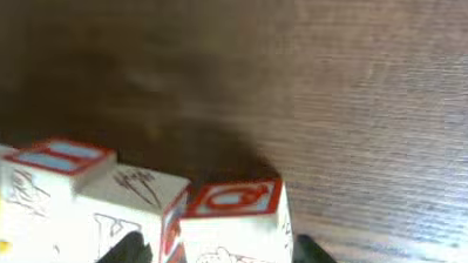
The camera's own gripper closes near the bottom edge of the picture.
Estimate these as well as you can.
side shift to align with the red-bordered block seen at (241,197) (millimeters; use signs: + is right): 8
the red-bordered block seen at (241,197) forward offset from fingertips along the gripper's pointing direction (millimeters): 26
